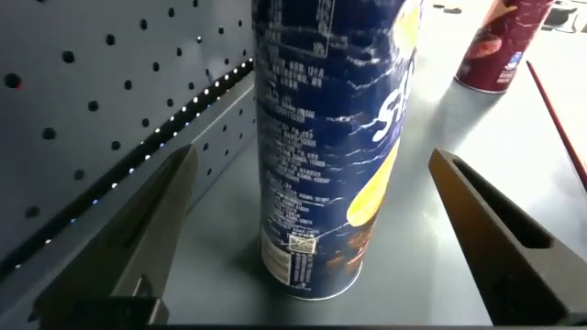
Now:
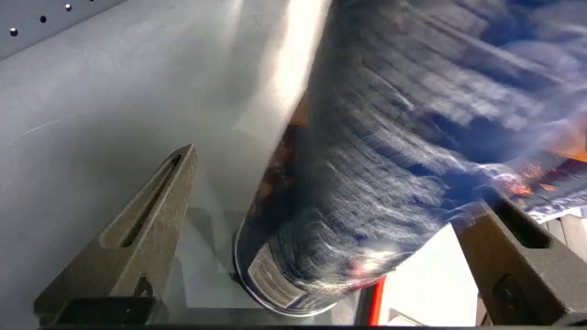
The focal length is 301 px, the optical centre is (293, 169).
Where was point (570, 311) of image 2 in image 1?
on the gripper
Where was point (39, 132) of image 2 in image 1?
hidden
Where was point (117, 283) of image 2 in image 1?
on the gripper
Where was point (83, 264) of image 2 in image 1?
on the gripper
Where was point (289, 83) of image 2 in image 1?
hidden
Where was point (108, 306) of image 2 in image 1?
on the gripper
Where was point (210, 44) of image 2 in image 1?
hidden
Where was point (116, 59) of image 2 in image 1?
hidden
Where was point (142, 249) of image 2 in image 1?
on the gripper
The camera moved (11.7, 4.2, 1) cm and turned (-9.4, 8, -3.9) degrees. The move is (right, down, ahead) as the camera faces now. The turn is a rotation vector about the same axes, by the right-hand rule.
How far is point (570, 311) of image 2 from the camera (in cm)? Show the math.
In image 1: it moves with the camera, so can't triangulate
Depth ≈ 6.2 cm
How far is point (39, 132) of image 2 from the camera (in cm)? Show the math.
In image 1: hidden, so can't triangulate
Depth ≈ 20.0 cm
